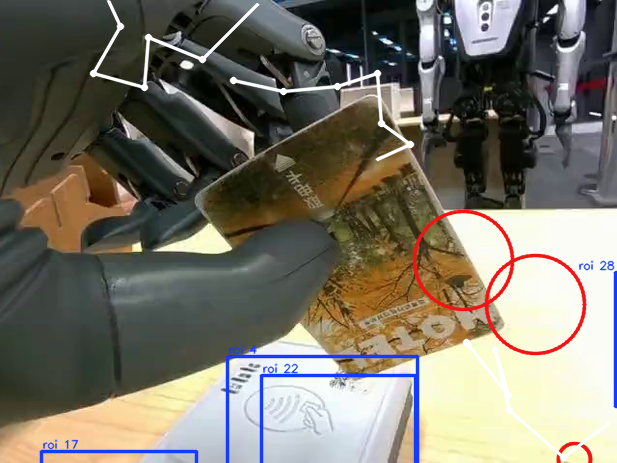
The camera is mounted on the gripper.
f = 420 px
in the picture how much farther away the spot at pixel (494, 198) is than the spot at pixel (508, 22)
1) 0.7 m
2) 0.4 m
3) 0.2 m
2)

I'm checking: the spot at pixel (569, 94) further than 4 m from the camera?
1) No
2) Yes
1)

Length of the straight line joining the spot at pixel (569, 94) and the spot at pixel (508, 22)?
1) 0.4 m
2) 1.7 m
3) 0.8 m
1)

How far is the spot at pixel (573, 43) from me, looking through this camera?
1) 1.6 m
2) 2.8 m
1)

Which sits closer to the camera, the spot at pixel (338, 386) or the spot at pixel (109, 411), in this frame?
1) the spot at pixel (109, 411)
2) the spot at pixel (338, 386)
2)

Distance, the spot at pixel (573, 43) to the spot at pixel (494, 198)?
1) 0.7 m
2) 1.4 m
1)

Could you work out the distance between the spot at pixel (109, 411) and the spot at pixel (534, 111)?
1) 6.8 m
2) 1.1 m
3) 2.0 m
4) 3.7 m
3)

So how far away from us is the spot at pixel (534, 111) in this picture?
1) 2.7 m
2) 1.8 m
2)

